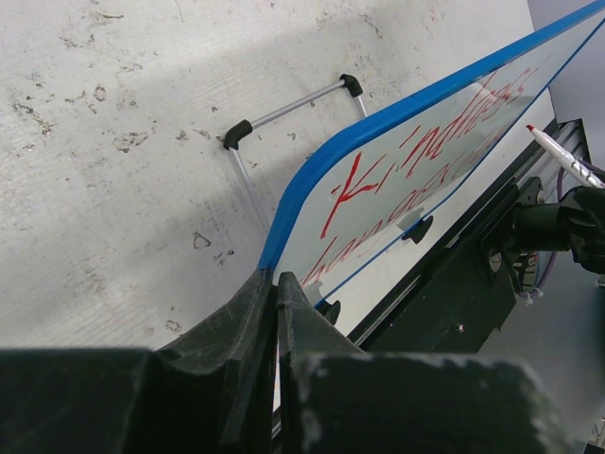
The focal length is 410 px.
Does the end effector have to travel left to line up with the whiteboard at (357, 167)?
No.
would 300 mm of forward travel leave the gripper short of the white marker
No.
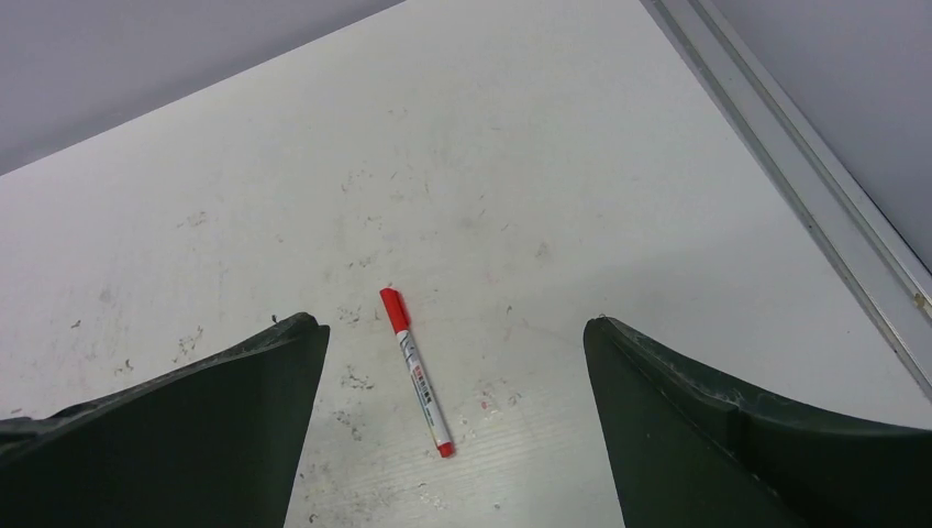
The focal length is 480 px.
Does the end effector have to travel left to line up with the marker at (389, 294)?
Yes.
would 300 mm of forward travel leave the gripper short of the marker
No.
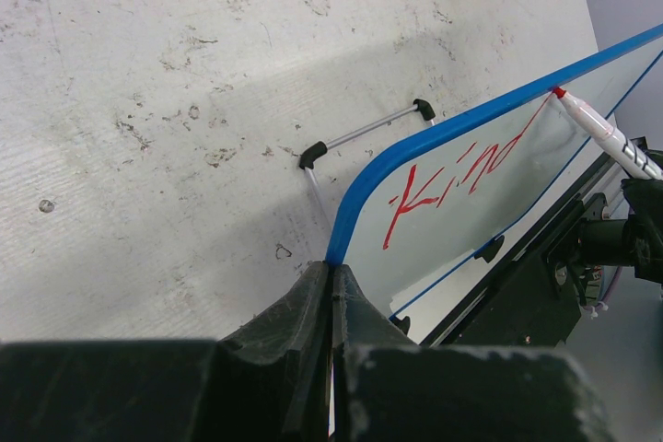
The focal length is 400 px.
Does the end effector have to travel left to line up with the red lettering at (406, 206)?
No.
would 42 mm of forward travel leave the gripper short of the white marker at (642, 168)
Yes.
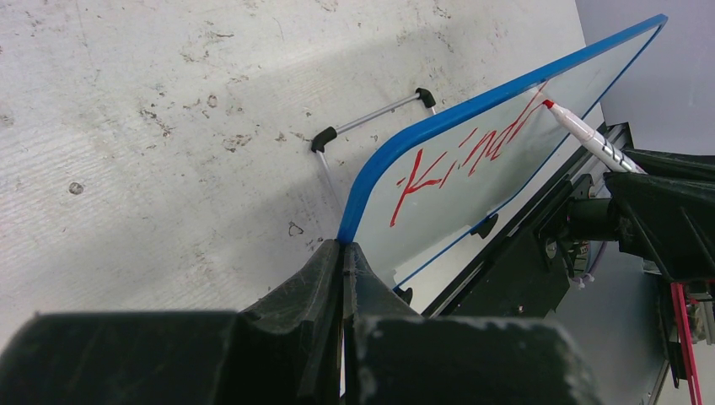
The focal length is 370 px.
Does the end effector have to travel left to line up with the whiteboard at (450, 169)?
No.
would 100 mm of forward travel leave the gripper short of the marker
No.
